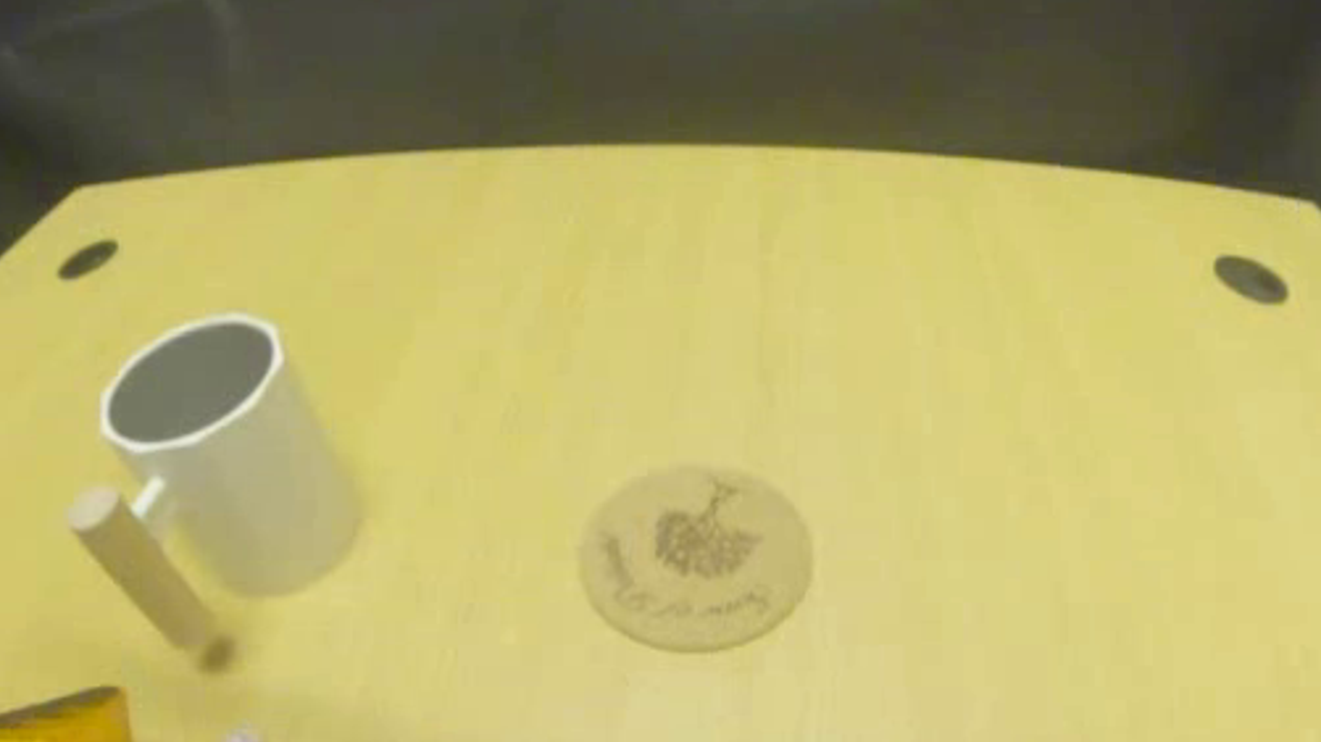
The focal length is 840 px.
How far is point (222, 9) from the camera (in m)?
0.59
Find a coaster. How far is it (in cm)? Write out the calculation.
Pixel: (698, 535)
Edge pixels: (580, 559), (809, 559)
Size in pixels = 809 - 580 = 229 px
True size ≈ 8.8 cm
Distance = focal length × true size / size in pixels = 840 × 8.8 / 229 = 32.3 cm
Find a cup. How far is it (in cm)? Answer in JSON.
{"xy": [182, 409], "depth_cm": 30.6}
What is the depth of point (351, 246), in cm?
54.6
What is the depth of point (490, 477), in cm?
36.5
